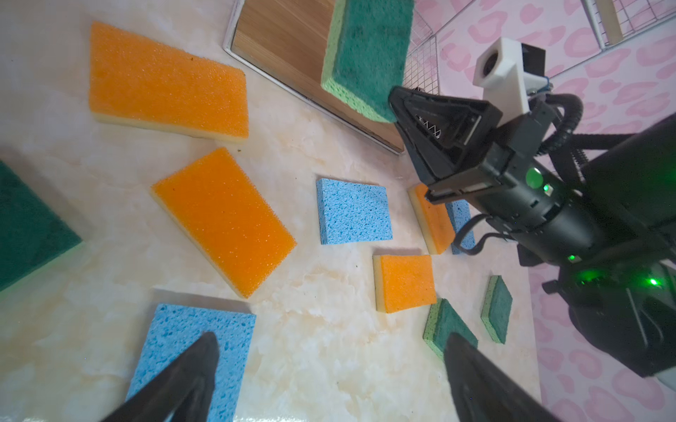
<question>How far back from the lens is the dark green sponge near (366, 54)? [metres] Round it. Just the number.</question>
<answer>0.18</answer>
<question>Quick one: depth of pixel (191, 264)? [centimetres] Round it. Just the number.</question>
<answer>20</answer>
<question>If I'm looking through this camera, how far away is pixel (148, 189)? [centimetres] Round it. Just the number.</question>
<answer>19</answer>
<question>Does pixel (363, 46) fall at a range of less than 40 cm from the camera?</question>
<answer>yes</answer>
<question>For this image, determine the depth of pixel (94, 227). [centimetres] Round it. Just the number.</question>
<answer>17</answer>
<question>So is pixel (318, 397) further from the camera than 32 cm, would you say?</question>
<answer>no</answer>
